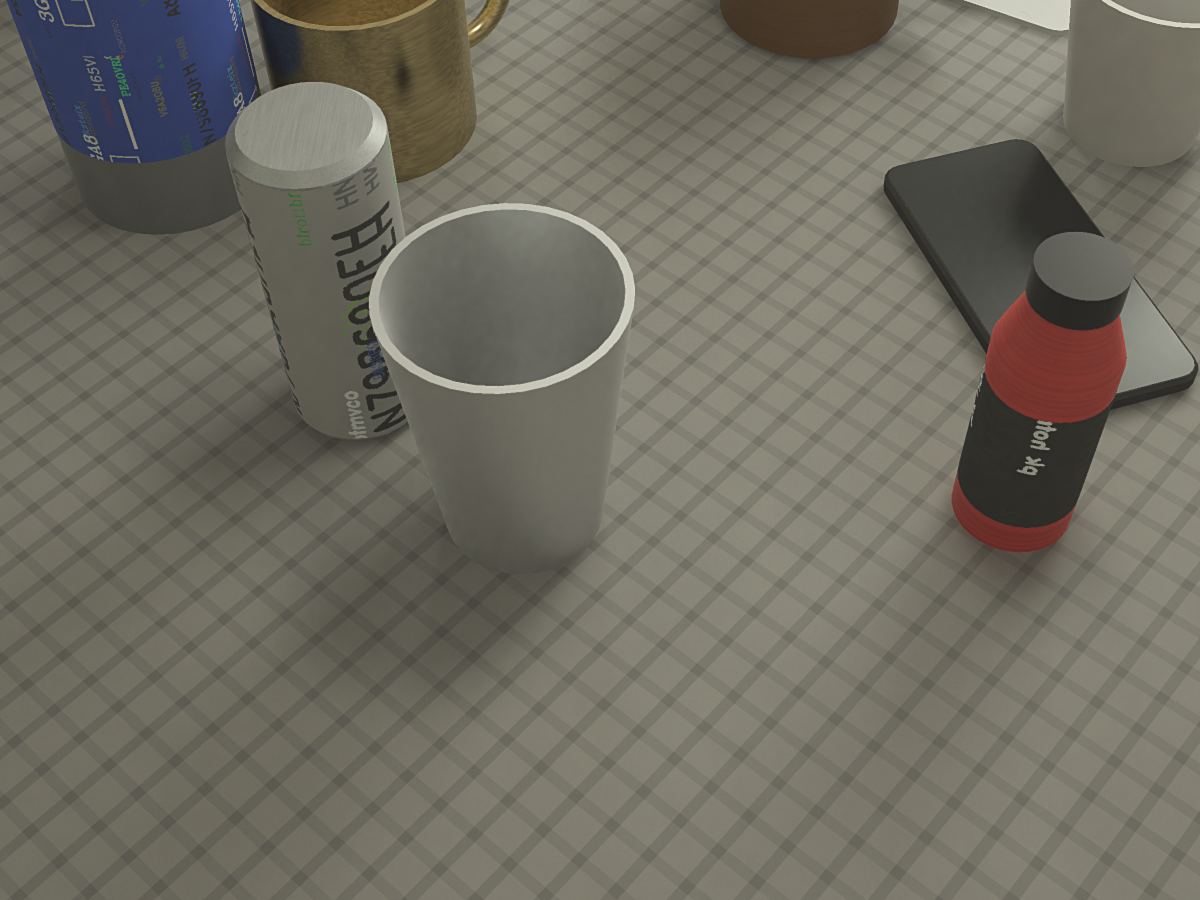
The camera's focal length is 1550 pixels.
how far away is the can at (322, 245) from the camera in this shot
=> About 51.0cm.
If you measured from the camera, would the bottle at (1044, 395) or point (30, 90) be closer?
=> The bottle at (1044, 395).
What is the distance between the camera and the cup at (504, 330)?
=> About 54.4cm.
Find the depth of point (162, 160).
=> About 63.9cm.
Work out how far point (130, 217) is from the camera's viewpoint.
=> About 66.3cm.
